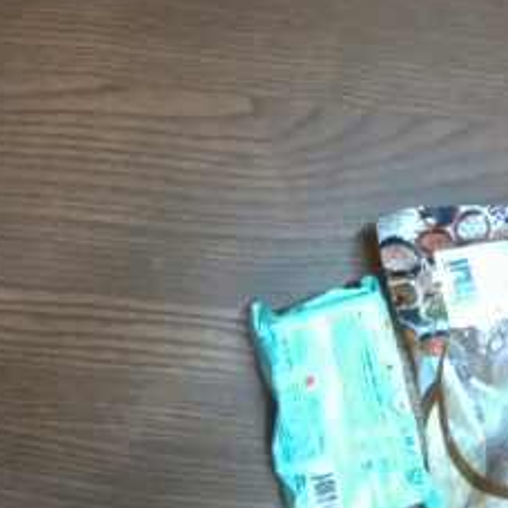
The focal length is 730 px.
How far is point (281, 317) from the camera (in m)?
0.367
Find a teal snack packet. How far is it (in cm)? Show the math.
Position in the image: (348, 460)
Edges: (276, 427), (408, 395)
Size in pixels = √((408 - 276)² + (427 - 395)²) = 136 px
True size ≈ 6.8 cm
Depth = focal length · true size / size in pixels = 730 · 6.8 / 136 = 36.5 cm
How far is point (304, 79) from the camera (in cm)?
43.1
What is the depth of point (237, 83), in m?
0.427
